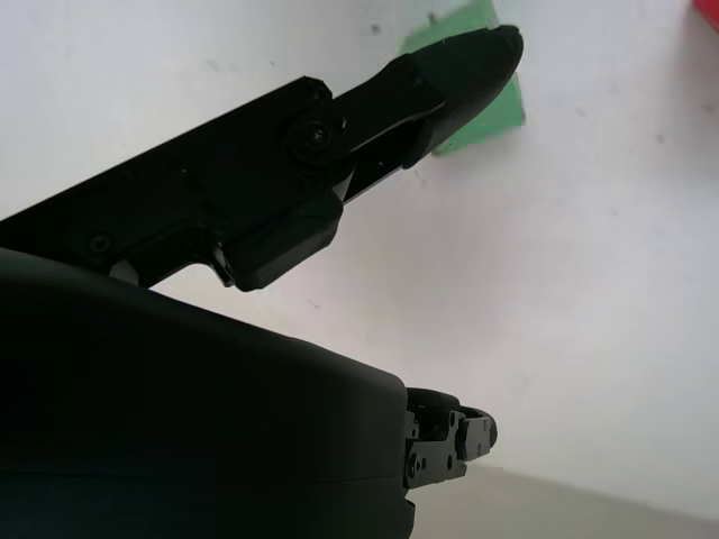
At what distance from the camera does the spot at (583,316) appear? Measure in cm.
~38.7 centimeters.
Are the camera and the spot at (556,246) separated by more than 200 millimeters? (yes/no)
Yes.
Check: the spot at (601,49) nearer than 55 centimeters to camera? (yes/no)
Yes.
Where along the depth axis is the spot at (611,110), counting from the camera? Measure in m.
~0.254 meters.
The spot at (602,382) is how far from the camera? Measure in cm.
~45.8 centimeters.
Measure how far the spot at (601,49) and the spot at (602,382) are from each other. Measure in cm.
~34.7 centimeters.
